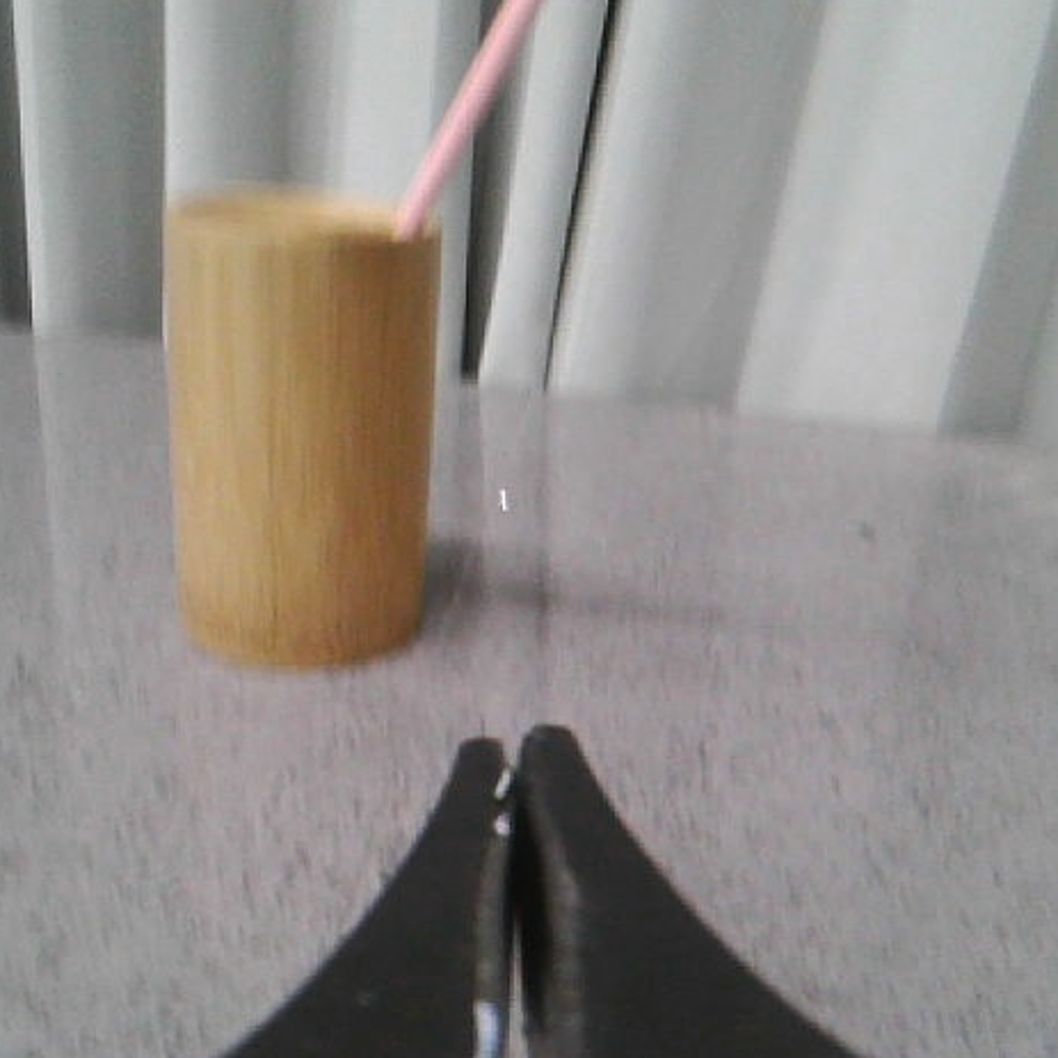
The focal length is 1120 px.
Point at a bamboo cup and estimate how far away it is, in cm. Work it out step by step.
Position in the image: (300, 309)
Endpoints: (172, 428), (430, 428)
Apparent size = 430 - 172 = 258 px
Physical size: about 7.5 cm
Distance from the camera = focal length * physical size / apparent size = 1120 * 7.5 / 258 = 32.6 cm
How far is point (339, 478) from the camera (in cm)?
32.4
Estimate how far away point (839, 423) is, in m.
0.669
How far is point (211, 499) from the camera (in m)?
0.329
